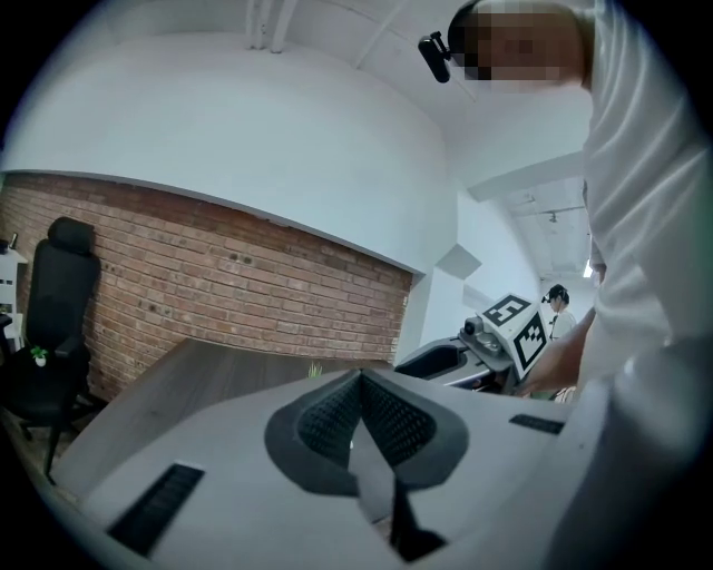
Question: How far is point (494, 335) away from point (220, 246)? [centimetres]
Answer: 101.5

Question: camera-to-point (220, 246) minus camera-to-point (494, 335)? [centimetres]
Answer: 51.5

Question: Which is farther away in this picture, point (509, 326) or point (380, 359)?
Answer: point (380, 359)

Question: Give the depth of point (355, 136) relative to the camera. [centimetres]
Answer: 85.5

Question: Which object lies further away from the lens, point (308, 202) or point (328, 282)?
Answer: point (328, 282)

